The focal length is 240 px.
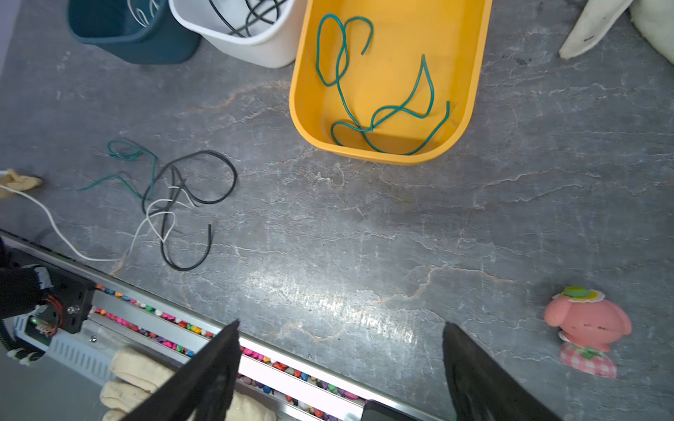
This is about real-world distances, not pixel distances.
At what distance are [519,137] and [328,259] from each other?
0.773 ft

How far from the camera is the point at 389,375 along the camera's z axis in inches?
9.86

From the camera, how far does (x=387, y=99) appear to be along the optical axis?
0.886 ft

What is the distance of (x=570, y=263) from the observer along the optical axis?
0.737 feet

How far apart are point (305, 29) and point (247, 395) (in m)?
0.377

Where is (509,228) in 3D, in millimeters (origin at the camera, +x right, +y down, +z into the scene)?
(170, 25, 238)

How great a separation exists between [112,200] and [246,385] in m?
0.316

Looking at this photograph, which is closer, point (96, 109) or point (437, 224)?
point (437, 224)

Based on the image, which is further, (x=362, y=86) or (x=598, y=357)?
(x=362, y=86)

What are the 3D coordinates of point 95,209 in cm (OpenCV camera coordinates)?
(-37.2, 1.0, 35.8)

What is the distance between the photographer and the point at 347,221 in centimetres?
27.3

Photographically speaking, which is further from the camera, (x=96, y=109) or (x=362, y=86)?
(x=96, y=109)

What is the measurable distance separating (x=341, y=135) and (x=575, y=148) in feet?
0.771

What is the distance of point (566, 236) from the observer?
22.7 cm

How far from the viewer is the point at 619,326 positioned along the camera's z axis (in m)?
0.185

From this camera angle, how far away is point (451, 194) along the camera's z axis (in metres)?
0.252

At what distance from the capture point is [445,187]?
0.253m
